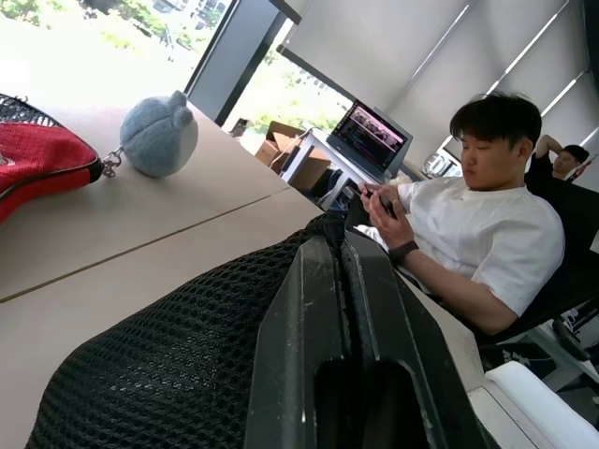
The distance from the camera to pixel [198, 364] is 3.5 in.
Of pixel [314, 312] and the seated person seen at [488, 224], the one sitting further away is the seated person seen at [488, 224].
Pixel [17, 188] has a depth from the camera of 9.1 in.
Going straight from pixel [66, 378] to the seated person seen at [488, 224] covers 36.2 in.
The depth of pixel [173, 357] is 3.7 in.
